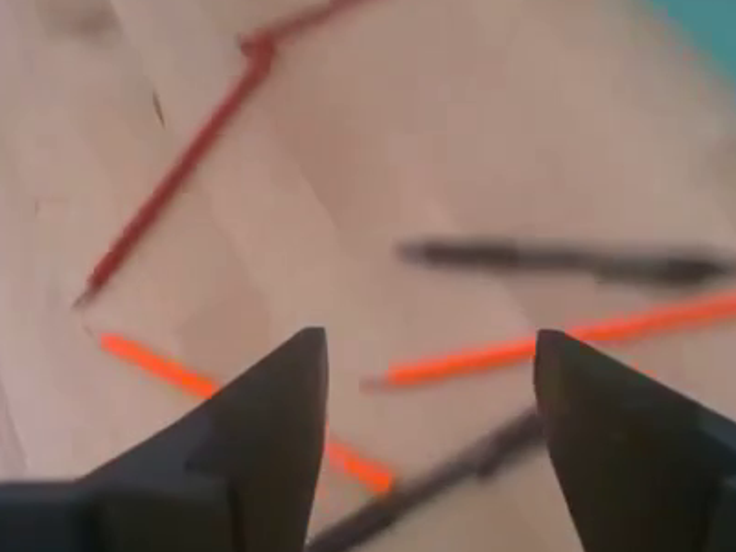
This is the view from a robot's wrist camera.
> Can you measure the spot at 586,262 to the spot at 111,23, in cm?
32.0
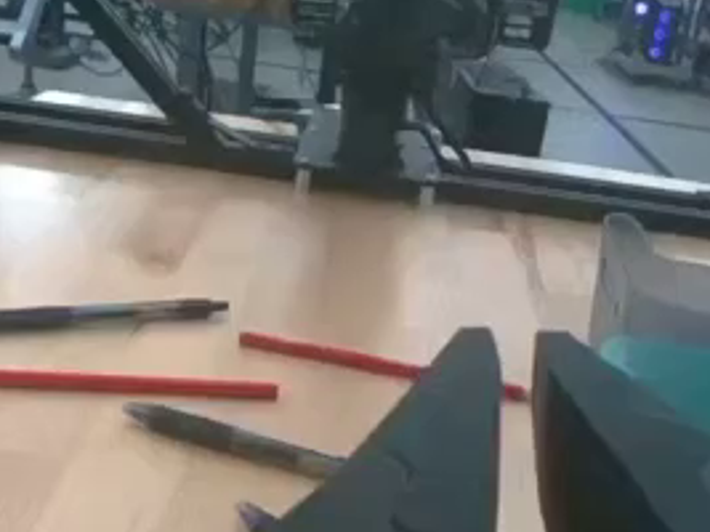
> Can you measure the spot at 30,506 to the spot at 160,389, in cm?
9.7
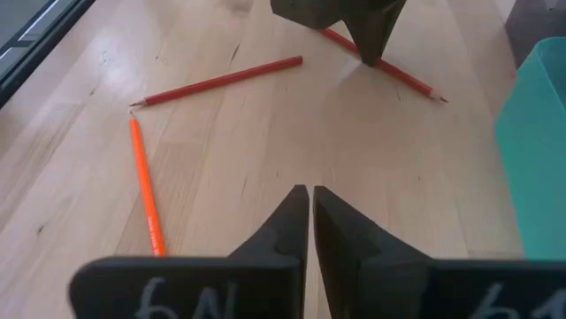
> Can you measure the spot at 227,141 to the spot at 206,128, in cm?
2.7
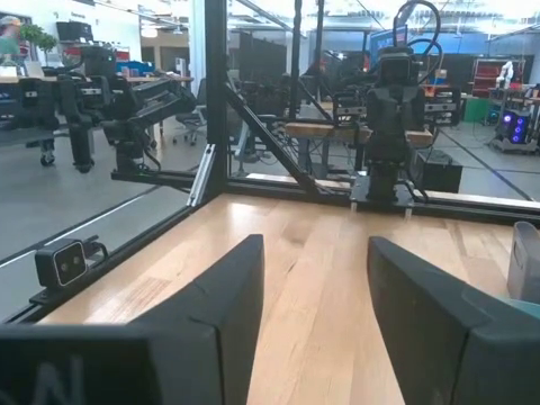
> Can you measure the spot at 525,80 to the spot at 488,297, in cm?
582.4
